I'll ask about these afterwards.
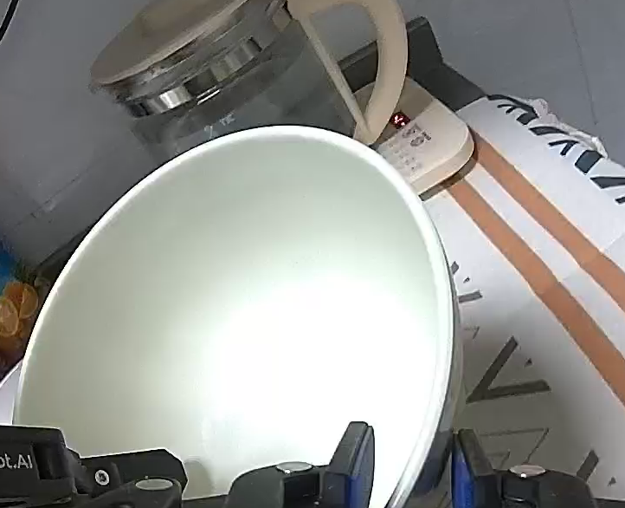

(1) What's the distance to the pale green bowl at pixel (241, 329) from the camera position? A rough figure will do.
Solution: about 205 millimetres
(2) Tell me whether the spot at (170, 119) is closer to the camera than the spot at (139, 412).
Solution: no
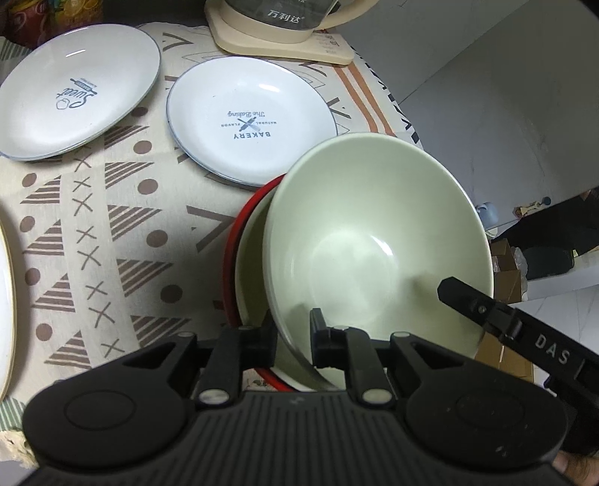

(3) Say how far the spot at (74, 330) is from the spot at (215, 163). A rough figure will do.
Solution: about 184 millimetres
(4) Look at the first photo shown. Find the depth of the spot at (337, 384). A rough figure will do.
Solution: about 188 millimetres
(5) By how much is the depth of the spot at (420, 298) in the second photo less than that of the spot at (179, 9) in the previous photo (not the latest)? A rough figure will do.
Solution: 212 millimetres
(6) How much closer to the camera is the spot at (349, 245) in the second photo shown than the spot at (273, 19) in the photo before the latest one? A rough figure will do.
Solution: 204 millimetres
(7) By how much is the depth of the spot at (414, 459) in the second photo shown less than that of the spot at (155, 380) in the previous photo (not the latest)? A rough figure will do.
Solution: 165 millimetres
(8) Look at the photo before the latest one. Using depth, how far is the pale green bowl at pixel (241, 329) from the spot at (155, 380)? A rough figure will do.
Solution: about 33 millimetres
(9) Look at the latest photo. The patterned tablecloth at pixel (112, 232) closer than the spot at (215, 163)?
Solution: yes
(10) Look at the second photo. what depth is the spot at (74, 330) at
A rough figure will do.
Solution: about 158 millimetres
